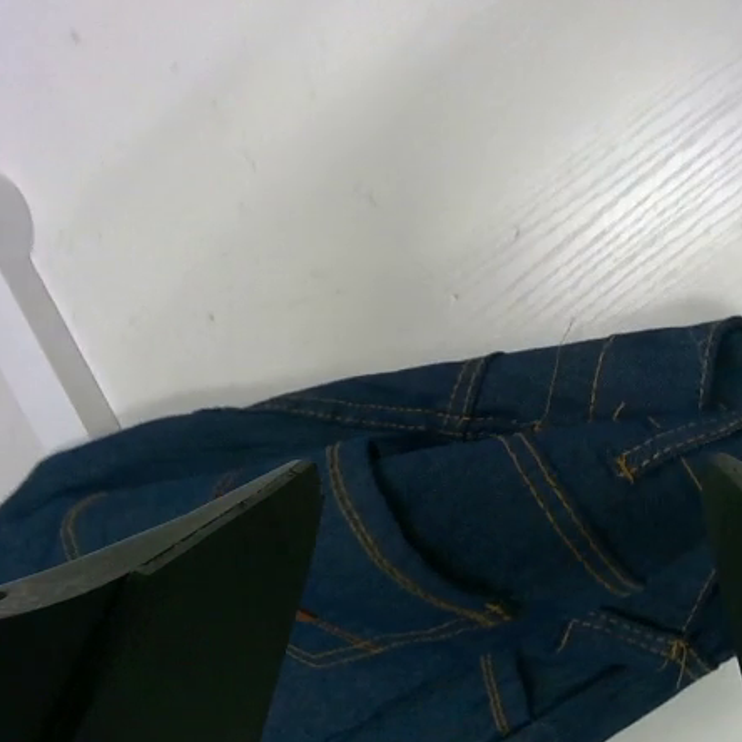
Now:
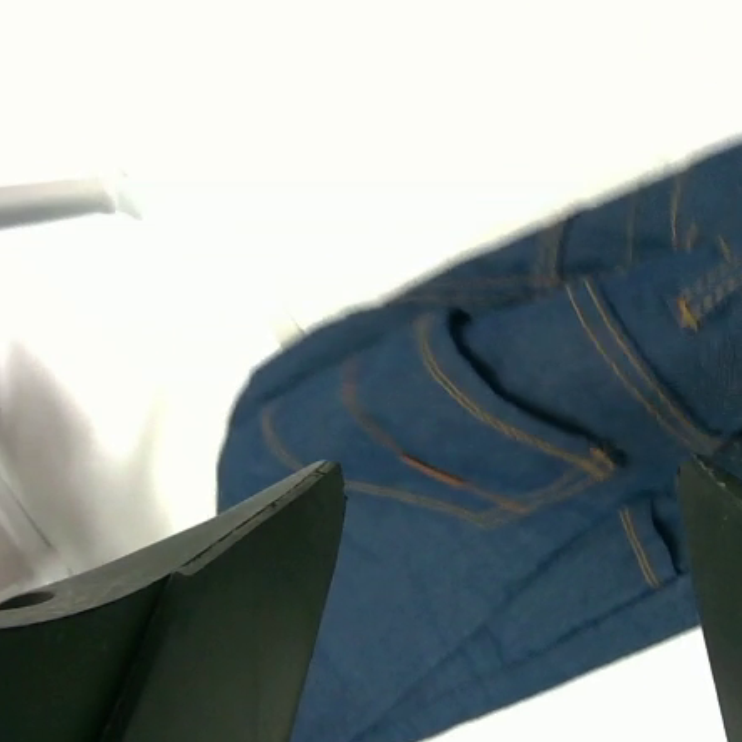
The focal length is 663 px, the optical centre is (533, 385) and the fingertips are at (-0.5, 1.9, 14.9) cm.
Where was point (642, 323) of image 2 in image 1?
[579, 476]
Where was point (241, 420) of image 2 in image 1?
[17, 514]
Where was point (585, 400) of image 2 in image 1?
[498, 548]
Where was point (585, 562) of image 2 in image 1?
[427, 708]
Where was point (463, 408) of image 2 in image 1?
[360, 545]
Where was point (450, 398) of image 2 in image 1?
[349, 532]
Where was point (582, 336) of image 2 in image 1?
[516, 483]
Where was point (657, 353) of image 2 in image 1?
[592, 504]
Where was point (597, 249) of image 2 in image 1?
[514, 399]
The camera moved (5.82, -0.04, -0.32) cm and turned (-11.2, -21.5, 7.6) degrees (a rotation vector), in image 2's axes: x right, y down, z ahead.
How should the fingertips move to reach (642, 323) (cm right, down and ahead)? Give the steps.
Match in image 1: (579, 476)
Lens distortion: small
With the camera's turn undone = (579, 476) rotated by (11.2, 21.5, -7.6) degrees = (852, 322)
Disparity in x = 852 − 642 = 210 px
Pixels from centre = 852 − 533 = 319 px
Depth = (focal length × move right − pixels from centre × move ahead) / disparity = (663 × 5.82 − 319 × (-0.32)) / 210 = (3858.66 − (-102.08)) / 210 = 3960.74 / 210 = 18.9 cm
Right of the camera = (x − centre x) × depth / focal length = (642 − 533) × 18.9 / 663 = 3.1 cm
Down from the camera = (y − centre y) × depth / focal length = (323 − 385) × 18.9 / 663 = -1.8 cm
From the fingertips = (right, down, depth) − fingertips = (3.1, -1.8, 18.9) − (-0.5, 1.9, 14.9) = (3.6, -3.7, 4.0) cm
Would closing now pinch that exact spot? no
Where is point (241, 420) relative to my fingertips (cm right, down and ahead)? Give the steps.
Match in image 1: (17, 514)
Lens distortion: small
With the camera's turn undone = (17, 514) rotated by (11.2, 21.5, -7.6) degrees = (353, 410)
Disparity in x = 353 − 241 = 112 px
Pixels from centre = 353 − 533 = -180 px
Depth = (focal length × move right − pixels from centre × move ahead) / disparity = (663 × 5.82 − (-180) × (-0.32)) / 112 = (3858.66 − 57.6) / 112 = 3801.06 / 112 = 33.9 cm
Right of the camera = (x − centre x) × depth / focal length = (241 − 533) × 33.9 / 663 = -14.9 cm
Down from the camera = (y − centre y) × depth / focal length = (420 − 385) × 33.9 / 663 = 1.8 cm
From the fingertips = (right, down, depth) − fingertips = (-14.9, 1.8, 33.9) − (-0.5, 1.9, 14.9) = (-14.4, -0.1, 19.0) cm
Would closing now pinch that exact spot? no
